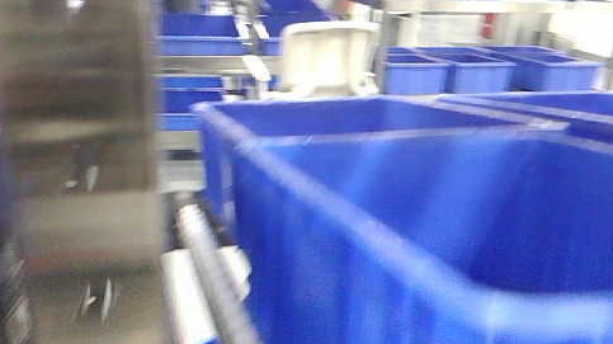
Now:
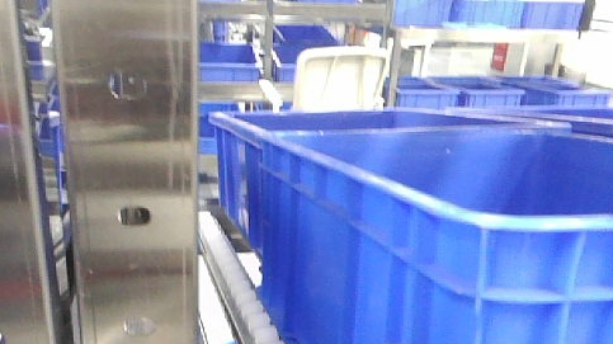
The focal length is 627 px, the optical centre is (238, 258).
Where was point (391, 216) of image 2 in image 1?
[383, 281]
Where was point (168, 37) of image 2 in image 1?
[129, 124]
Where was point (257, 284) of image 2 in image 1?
[242, 299]
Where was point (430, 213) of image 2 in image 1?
[428, 293]
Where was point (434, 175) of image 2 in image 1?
[426, 182]
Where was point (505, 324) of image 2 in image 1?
out of view
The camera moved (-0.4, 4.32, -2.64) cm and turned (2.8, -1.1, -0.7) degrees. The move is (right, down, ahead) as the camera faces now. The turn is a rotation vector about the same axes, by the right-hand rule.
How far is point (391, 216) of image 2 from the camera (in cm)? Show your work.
Same point in image 1: (383, 281)
Lens distortion: small
With the camera's turn undone = (383, 281) rotated by (-2.8, 1.1, 0.7) degrees = (396, 314)
Parallax in y = 314 - 216 = 98 px
Pixels from centre = 314 - 258 = 56 px
Depth = (focal length * move down - pixels from centre * move ahead) / parallax = (627 * 4.32 - 56 * (-2.64)) / 98 = (2708.64 - (-147.84)) / 98 = 2856.48 / 98 = 29.1 cm
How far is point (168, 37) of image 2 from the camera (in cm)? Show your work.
Same point in image 1: (129, 124)
Lens distortion: small
With the camera's turn undone = (129, 124) rotated by (-2.8, 1.1, 0.7) degrees = (144, 155)
Parallax in y = 155 - 37 = 118 px
Pixels from centre = 155 - 258 = -103 px
Depth = (focal length * move down - pixels from centre * move ahead) / parallax = (627 * 4.32 - (-103) * (-2.64)) / 118 = (2708.64 - 271.92) / 118 = 2436.72 / 118 = 20.7 cm
